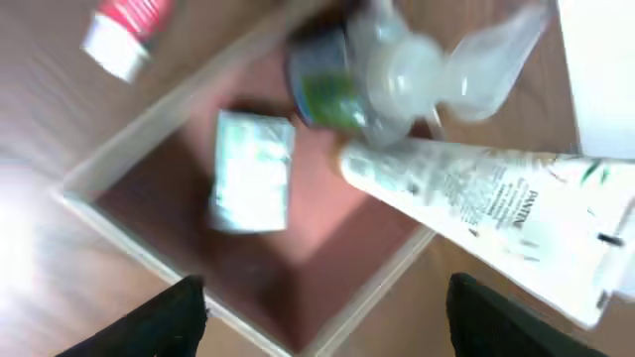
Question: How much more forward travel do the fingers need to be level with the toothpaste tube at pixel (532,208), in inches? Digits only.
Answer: 2.3

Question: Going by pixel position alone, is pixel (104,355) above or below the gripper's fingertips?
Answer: below

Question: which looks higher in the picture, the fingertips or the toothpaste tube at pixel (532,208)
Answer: the toothpaste tube at pixel (532,208)

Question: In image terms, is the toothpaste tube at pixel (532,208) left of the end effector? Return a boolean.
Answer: false

